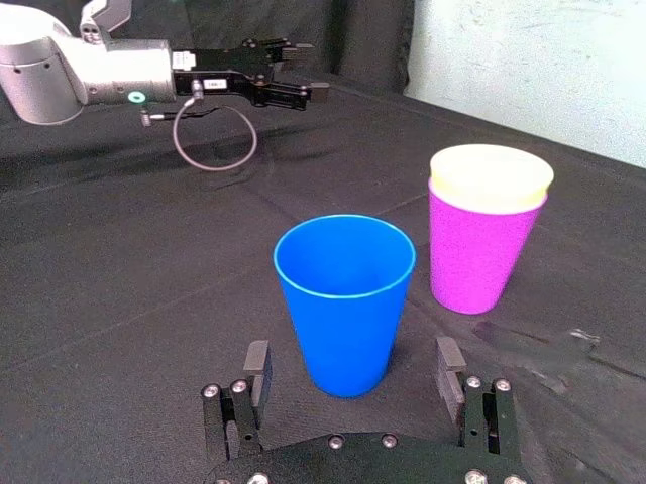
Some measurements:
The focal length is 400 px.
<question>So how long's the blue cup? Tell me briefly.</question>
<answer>3.5 in.</answer>
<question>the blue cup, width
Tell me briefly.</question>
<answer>My estimate is 2.2 in.</answer>
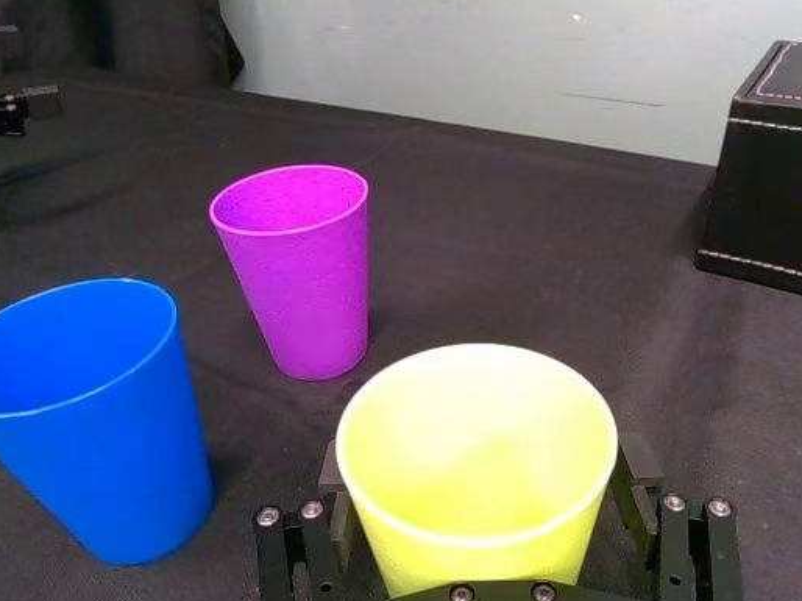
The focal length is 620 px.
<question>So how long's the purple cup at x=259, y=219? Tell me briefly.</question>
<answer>3.7 in.</answer>
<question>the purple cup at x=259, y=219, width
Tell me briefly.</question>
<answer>My estimate is 2.1 in.</answer>
